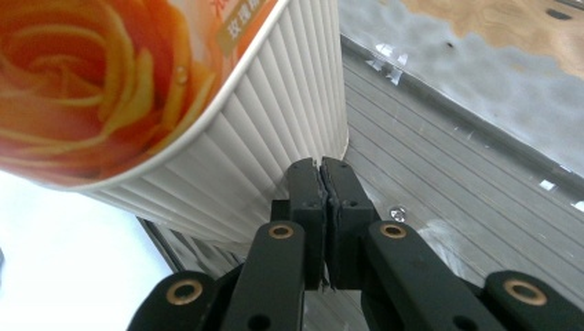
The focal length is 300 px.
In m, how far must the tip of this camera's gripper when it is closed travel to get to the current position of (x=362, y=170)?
0.06

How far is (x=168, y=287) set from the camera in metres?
0.06

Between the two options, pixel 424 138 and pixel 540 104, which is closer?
pixel 540 104

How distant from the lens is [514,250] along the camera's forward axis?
13.8 cm

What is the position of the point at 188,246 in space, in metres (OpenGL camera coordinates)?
(-0.059, -0.046, -0.171)

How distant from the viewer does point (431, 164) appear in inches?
6.35

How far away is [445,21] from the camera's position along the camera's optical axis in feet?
0.46

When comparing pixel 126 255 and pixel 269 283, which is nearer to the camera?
pixel 269 283

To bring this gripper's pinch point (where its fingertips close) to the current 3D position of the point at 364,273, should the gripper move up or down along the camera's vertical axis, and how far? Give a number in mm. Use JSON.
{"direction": "down", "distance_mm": 20}

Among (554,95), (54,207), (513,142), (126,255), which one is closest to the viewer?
(554,95)

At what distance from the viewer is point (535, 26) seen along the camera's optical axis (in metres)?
0.11

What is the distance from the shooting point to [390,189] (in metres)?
0.16

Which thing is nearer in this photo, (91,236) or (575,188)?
(575,188)

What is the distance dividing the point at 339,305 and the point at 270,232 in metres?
0.09

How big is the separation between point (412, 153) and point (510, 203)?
2.03 inches

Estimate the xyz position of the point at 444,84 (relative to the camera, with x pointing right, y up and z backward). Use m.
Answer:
(0.088, 0.046, -0.171)

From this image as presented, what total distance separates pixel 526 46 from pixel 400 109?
0.07 m

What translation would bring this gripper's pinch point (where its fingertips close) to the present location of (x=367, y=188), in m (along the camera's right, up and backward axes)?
(0.032, -0.006, -0.050)

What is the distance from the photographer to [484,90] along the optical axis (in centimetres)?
15.2

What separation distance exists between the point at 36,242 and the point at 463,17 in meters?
0.28

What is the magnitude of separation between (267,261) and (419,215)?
11.5 cm

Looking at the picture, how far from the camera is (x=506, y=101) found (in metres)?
0.15

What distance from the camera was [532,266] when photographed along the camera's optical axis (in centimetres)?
13.4

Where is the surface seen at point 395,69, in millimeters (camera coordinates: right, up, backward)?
(66, 60, -189)

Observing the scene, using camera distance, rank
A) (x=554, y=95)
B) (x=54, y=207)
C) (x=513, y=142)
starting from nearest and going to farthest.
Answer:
1. (x=554, y=95)
2. (x=513, y=142)
3. (x=54, y=207)

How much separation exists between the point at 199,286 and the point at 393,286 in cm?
3.8

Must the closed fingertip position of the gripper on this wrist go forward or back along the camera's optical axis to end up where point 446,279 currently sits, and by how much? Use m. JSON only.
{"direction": "back", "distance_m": 0.057}
